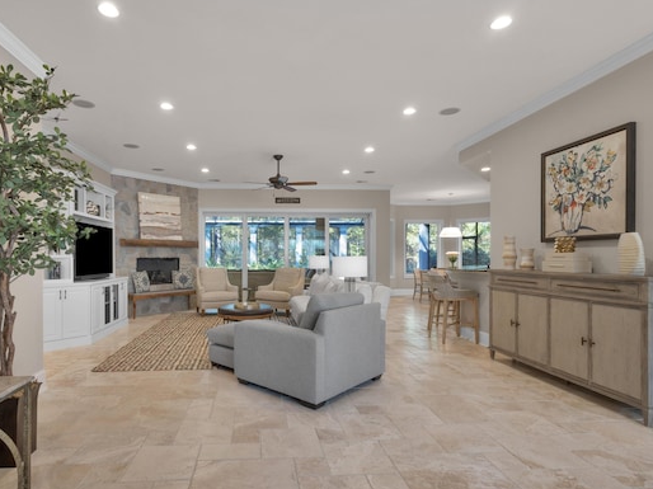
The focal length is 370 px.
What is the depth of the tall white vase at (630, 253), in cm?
274.4
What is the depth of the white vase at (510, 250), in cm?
421.5
